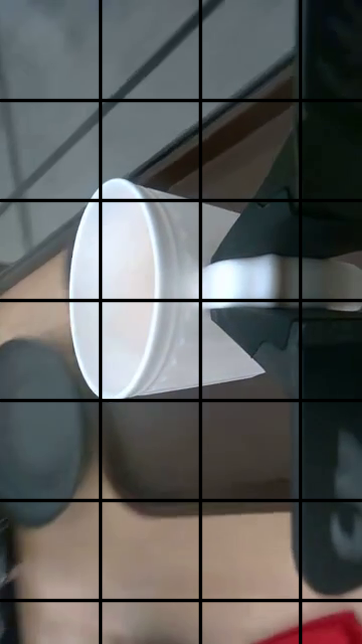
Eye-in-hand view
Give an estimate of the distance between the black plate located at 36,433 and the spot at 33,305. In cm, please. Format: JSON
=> {"value_cm": 19.3}
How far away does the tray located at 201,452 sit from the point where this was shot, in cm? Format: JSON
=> {"value_cm": 32.8}
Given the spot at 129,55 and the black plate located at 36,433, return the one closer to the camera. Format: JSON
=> {"value": "black plate located at 36,433"}
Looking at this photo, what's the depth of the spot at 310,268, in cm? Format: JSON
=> {"value_cm": 8.7}
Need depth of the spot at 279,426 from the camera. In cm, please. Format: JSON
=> {"value_cm": 28.7}
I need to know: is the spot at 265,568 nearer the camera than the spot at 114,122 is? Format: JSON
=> {"value": true}
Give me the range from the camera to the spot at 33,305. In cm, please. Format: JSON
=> {"value_cm": 50.9}
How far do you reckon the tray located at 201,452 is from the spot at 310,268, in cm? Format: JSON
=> {"value_cm": 28.2}
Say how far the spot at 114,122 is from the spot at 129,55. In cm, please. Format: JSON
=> {"value_cm": 34.2}
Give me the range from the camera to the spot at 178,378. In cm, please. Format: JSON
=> {"value_cm": 12.9}
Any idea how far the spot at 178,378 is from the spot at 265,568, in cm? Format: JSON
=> {"value_cm": 26.2}
